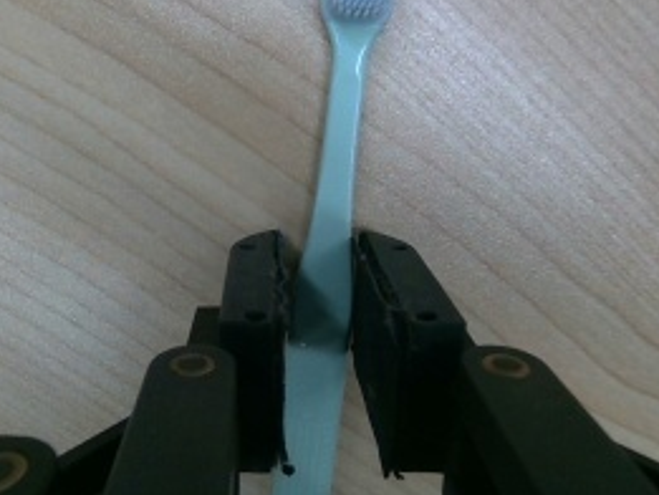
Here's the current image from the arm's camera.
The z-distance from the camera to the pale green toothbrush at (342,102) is 10 centimetres.
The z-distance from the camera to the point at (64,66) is 10 centimetres.
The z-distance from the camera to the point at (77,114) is 10 centimetres.
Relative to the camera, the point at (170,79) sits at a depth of 10 centimetres.
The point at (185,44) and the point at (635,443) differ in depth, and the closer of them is the point at (185,44).
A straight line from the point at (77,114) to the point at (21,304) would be 4 centimetres long.
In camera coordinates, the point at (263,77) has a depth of 10 centimetres.
